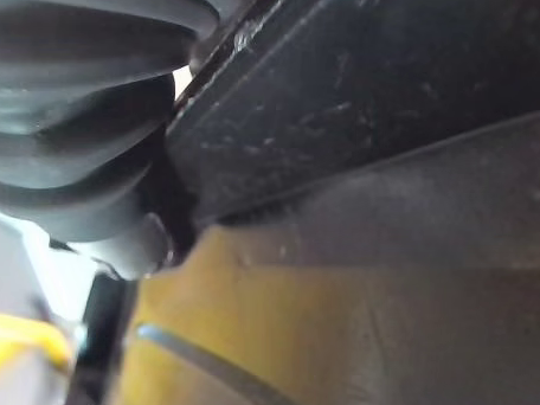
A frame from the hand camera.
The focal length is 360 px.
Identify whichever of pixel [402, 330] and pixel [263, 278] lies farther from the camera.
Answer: Pixel [263, 278] is deeper.
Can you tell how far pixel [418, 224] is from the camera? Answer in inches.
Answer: It's about 2.8 in away.
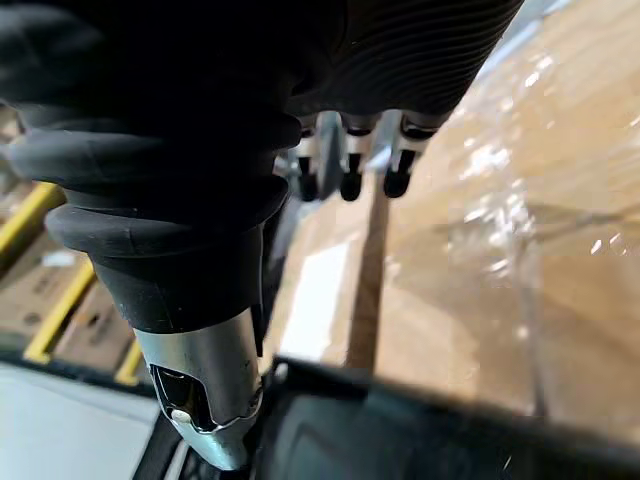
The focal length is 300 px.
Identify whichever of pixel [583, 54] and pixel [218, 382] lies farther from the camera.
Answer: Pixel [583, 54] is deeper.
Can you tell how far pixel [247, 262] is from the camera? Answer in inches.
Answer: It's about 3.0 in away.
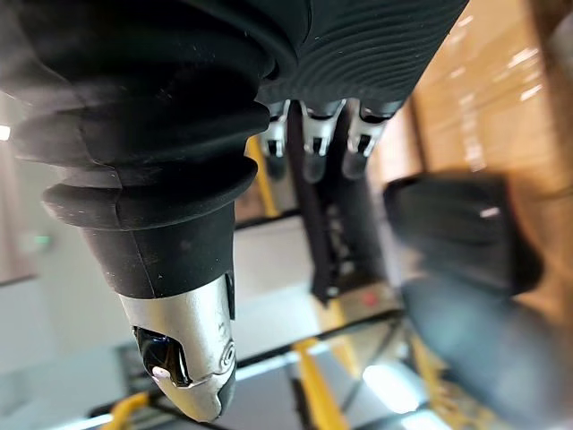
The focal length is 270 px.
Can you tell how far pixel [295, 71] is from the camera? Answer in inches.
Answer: It's about 2.8 in away.
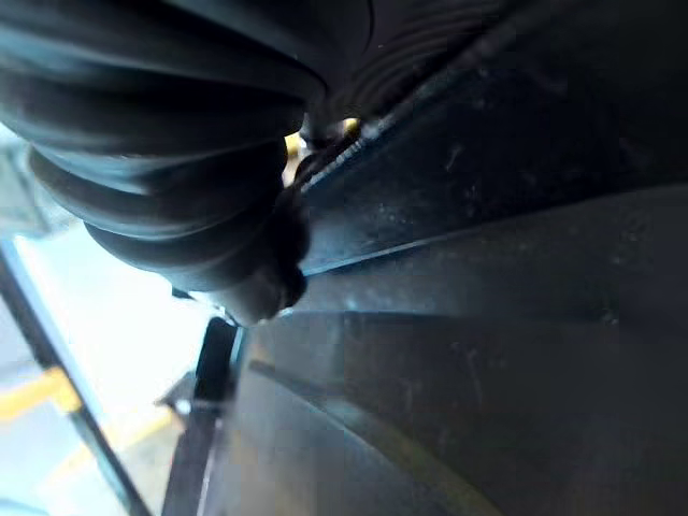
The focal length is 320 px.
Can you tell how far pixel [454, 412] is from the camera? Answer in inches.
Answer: It's about 2.9 in away.
